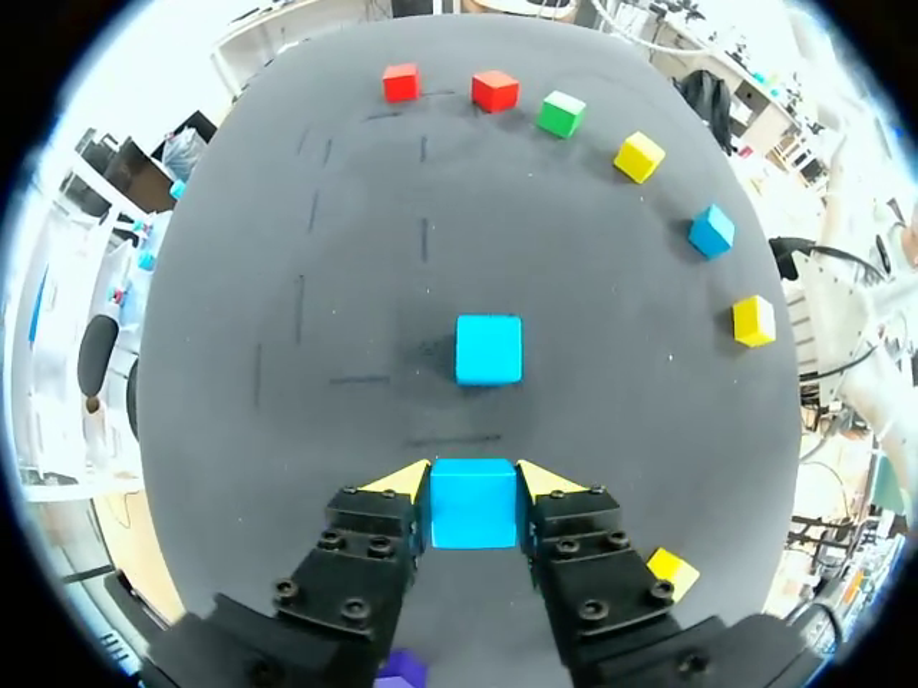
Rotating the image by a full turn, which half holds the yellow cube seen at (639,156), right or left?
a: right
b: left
a
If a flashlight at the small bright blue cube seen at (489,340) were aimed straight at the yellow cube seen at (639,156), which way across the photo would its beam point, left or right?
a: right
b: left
a
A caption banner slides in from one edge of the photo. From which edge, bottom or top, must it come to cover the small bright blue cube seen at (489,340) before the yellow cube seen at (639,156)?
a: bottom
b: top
a
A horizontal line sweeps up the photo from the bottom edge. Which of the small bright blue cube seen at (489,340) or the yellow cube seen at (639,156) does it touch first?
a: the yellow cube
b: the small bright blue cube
b
